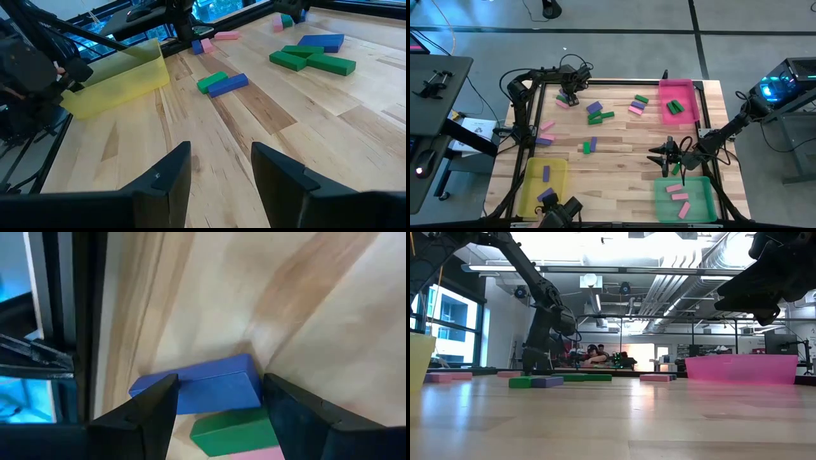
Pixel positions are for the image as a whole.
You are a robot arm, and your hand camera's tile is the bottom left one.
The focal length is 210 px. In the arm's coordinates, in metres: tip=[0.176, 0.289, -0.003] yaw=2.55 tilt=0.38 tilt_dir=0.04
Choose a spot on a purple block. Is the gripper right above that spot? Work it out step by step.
Purple block: at (203, 387)
Going straight down, the gripper lands at: (223, 383)
Offset right in the picture ≈ -0.008 m
Offset up in the picture ≈ 0.002 m
Picture right, in the arm's axes = (cos(yaw), sin(yaw)) = (cos(2.55), sin(2.55)) = (-0.830, 0.558)
Picture up, in the arm's axes = (-sin(yaw), cos(yaw)) = (-0.558, -0.830)
Move = offset right * picture right + offset up * picture up = -0.008 * (-0.830, 0.558) + 0.002 * (-0.558, -0.830) = (0.006, -0.006) m
Goal = tip + move = (0.176, 0.289) + (0.006, -0.006) = (0.182, 0.283) m
Distance to move = sqrt(0.006^2 + (-0.006)^2) = 0.008 m
Lined up (within 0.02 m)? 0.008 < 0.02, so yes
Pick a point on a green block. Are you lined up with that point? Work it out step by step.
Green block: at (234, 431)
Going straight down, the gripper lands at: (223, 383)
Offset right in the picture ≈ 0.010 m
Offset up in the picture ≈ -0.024 m
Picture right, in the arm's axes = (cos(yaw), sin(yaw)) = (cos(2.55), sin(2.55)) = (-0.830, 0.558)
Picture up, in the arm's axes = (-sin(yaw), cos(yaw)) = (-0.558, -0.830)
Move = offset right * picture right + offset up * picture up = 0.010 * (-0.830, 0.558) + (-0.024) * (-0.558, -0.830) = (0.005, 0.026) m
Goal = tip + move = (0.176, 0.289) + (0.005, 0.026) = (0.181, 0.315) m
Distance to move = sqrt(0.005^2 + 0.026^2) = 0.026 m
Lined up (within 0.02 m)? 0.026 >= 0.02, so no
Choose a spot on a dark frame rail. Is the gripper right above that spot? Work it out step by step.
Dark frame rail: at (83, 327)
Going straight down, the gripper lands at: (223, 383)
Offset right in the picture ≈ -0.084 m
Offset up in the picture ≈ 0.022 m
Picture right, in the arm's axes = (cos(yaw), sin(yaw)) = (cos(2.55), sin(2.55)) = (-0.830, 0.558)
Picture up, in the arm's axes = (-sin(yaw), cos(yaw)) = (-0.558, -0.830)
Move = offset right * picture right + offset up * picture up = -0.084 * (-0.830, 0.558) + 0.022 * (-0.558, -0.830) = (0.057, -0.065) m
Goal = tip + move = (0.176, 0.289) + (0.057, -0.065) = (0.233, 0.224) m
Distance to move = sqrt(0.057^2 + (-0.065)^2) = 0.086 m
Lined up (within 0.02 m)? 0.086 >= 0.02, so no
